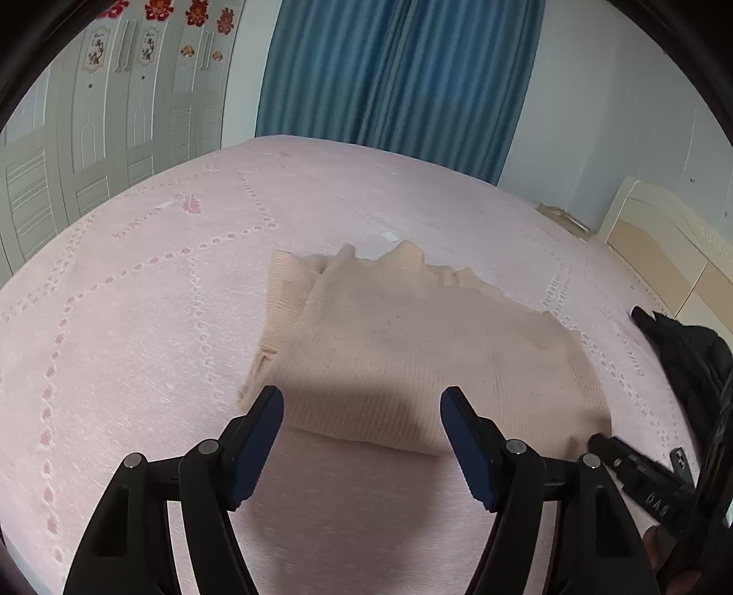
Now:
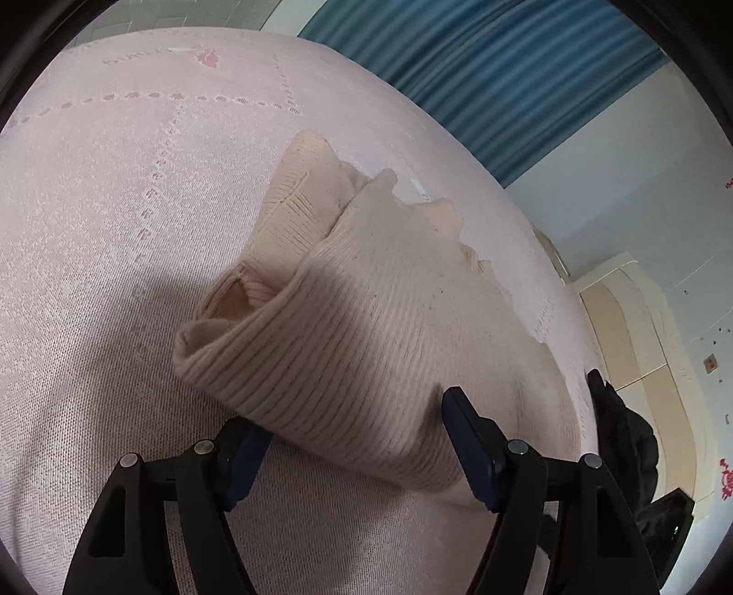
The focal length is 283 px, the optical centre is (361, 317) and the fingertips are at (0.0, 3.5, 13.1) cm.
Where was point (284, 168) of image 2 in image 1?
[270, 283]
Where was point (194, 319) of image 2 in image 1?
[245, 383]
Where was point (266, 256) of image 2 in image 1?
[273, 340]
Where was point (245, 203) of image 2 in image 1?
[258, 312]
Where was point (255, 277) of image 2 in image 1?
[272, 352]
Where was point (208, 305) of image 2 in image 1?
[251, 374]
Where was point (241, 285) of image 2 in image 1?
[267, 359]
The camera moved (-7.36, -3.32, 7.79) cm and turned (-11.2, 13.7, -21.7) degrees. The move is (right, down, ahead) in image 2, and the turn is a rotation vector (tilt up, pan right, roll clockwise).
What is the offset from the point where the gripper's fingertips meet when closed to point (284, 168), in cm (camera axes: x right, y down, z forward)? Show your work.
Same point in image 1: (270, 283)
Lens distortion: too large to triangulate
Depth ≈ 19.1 cm
Right of the camera ≈ -5.9 cm
Down from the camera ≈ -11.5 cm
Offset = (right, down, depth) - fingertips = (-5.9, -11.5, 19.1) - (0.0, 3.5, 13.1) = (-5.9, -15.0, 6.0) cm
Would the fingertips close on that exact spot? no
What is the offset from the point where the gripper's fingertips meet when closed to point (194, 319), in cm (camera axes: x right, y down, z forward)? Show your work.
Same point in image 1: (245, 383)
Lens distortion: too large to triangulate
Depth ≈ 11.2 cm
Right of the camera ≈ -7.6 cm
Down from the camera ≈ 0.1 cm
Offset = (right, down, depth) - fingertips = (-7.6, 0.1, 11.2) - (0.0, 3.5, 13.1) = (-7.6, -3.4, -1.9) cm
Would the fingertips close on that exact spot? no
